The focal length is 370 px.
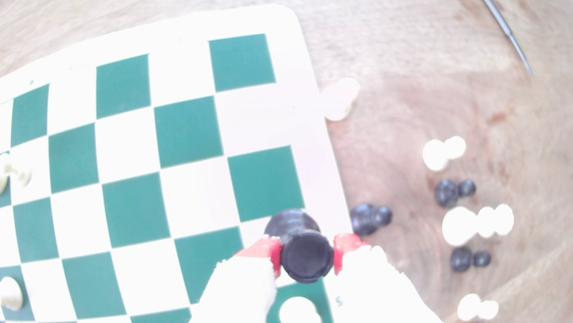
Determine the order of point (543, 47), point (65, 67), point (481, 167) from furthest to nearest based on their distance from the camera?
point (543, 47) > point (481, 167) > point (65, 67)

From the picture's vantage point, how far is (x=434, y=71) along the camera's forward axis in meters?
0.25

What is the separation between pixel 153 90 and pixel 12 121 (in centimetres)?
11.3

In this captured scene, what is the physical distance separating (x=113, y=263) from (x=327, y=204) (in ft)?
0.41

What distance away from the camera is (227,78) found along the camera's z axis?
0.21 meters

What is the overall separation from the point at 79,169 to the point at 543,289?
35.8 cm

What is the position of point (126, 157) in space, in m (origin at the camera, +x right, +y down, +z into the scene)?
(-0.097, -0.007, 0.184)

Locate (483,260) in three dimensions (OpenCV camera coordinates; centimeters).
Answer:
(11.1, 5.5, 19.1)

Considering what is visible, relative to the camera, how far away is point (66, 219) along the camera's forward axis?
0.17m

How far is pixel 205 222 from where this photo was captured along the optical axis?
18.8cm

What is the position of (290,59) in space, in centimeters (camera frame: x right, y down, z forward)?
(-0.7, -6.7, 22.0)

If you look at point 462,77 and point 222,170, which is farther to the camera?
point 462,77

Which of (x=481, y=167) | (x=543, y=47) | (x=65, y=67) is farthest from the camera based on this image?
(x=543, y=47)

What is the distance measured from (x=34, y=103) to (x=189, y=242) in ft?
0.47

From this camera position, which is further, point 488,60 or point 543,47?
point 543,47

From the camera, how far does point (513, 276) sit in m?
0.23

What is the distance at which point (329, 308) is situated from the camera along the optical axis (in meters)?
0.19

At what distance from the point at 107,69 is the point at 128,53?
0.054ft

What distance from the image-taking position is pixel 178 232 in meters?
0.18

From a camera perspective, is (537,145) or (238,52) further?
(537,145)

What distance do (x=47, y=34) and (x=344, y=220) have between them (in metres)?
0.25

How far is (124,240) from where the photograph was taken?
6.85 inches

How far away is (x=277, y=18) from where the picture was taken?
0.740 ft
